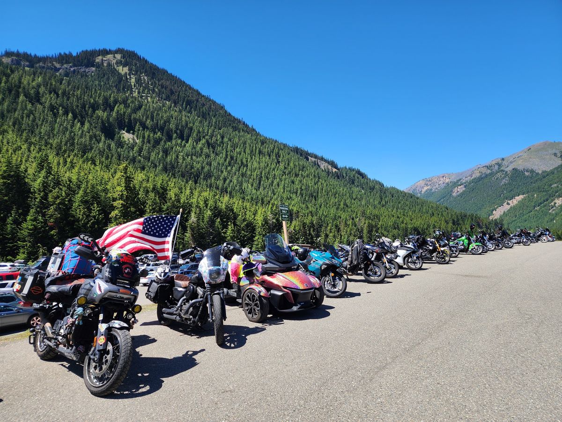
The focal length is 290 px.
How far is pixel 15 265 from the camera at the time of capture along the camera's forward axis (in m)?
19.8

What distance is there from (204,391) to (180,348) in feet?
5.59

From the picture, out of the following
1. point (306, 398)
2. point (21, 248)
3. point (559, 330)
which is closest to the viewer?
point (306, 398)

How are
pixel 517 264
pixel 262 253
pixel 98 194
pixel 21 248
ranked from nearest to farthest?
pixel 262 253 < pixel 517 264 < pixel 21 248 < pixel 98 194

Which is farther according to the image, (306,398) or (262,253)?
(262,253)

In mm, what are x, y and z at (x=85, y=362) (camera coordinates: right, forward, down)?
(-2486, 3672, 1922)

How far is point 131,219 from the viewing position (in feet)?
134

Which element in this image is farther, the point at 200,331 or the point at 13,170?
the point at 13,170

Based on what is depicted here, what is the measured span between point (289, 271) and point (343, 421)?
4.43 m

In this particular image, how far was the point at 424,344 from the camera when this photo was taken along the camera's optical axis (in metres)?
4.82

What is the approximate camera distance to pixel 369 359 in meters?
4.27

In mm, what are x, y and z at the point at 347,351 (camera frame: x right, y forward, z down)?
(1058, 4621, 2239)

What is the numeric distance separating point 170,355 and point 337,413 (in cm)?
294

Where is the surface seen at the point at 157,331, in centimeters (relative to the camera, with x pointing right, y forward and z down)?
(-260, 607, 252)

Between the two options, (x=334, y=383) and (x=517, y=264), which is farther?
(x=517, y=264)

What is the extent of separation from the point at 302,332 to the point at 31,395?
4113 mm

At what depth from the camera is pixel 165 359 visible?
4.54 m

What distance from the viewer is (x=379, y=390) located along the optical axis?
3426 mm

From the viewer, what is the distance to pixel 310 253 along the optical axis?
32.8ft

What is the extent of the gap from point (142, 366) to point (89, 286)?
141cm

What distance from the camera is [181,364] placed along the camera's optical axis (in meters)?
4.37

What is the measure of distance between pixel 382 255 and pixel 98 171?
8194 cm

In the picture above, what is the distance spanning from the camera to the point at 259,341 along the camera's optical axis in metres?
5.29
